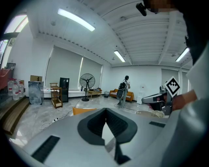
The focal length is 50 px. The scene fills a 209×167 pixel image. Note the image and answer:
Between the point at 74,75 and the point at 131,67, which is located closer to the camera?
the point at 74,75

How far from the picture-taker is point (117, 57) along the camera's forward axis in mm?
3144

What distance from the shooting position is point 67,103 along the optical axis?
5.588ft

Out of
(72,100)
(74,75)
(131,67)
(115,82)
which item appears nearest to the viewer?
(72,100)

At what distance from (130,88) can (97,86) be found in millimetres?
2600

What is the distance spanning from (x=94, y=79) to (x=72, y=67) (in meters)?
1.50

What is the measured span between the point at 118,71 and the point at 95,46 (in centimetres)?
274.9

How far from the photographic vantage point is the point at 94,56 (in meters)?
3.10

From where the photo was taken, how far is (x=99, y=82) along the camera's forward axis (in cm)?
409.3

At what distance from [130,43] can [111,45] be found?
0.88 m

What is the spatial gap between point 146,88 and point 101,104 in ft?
10.10

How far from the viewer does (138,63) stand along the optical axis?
3.01m

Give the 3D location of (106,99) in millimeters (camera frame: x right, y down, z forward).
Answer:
(134, 1018, 3144)

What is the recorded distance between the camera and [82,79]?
2.40 meters

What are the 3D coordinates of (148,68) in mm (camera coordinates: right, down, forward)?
(3061, -1098, 2720)

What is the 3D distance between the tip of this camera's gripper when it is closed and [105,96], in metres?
3.61

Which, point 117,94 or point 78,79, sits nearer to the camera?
point 117,94

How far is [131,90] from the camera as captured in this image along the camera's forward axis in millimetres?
3419

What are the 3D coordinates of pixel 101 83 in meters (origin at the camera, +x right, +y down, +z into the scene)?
(-0.235, -0.070, 4.033)

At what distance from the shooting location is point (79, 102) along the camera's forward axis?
2144 millimetres

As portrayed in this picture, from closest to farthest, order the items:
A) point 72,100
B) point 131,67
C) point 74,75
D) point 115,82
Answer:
point 72,100 < point 74,75 < point 131,67 < point 115,82

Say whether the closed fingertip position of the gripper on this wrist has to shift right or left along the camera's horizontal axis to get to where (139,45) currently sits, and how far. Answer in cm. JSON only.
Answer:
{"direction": "right", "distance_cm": 155.9}

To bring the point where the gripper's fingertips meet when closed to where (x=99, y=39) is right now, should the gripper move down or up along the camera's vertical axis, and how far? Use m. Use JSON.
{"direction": "up", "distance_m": 2.036}

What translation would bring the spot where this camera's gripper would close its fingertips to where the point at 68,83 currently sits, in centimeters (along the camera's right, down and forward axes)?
(-156.3, -9.1, 173.5)

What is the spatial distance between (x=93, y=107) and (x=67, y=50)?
127.99 inches

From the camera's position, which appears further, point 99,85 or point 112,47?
point 99,85

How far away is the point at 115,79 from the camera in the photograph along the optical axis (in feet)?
14.13
